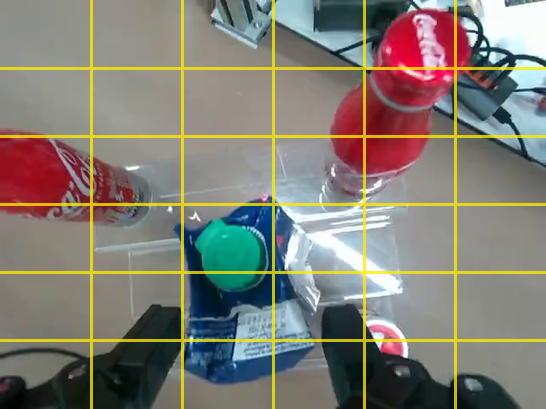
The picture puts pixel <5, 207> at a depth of 7 inches.
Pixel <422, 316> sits 16 inches from the camera.
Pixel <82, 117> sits 19 inches from the camera.
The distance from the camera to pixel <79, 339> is 18 inches.
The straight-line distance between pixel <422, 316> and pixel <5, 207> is 17 inches.
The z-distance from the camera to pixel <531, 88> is 17 inches.
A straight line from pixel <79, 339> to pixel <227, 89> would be 16 inches long.
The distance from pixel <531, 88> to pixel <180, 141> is 18 inches.
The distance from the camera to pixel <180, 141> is 18 inches.
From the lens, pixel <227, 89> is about 18 inches away.
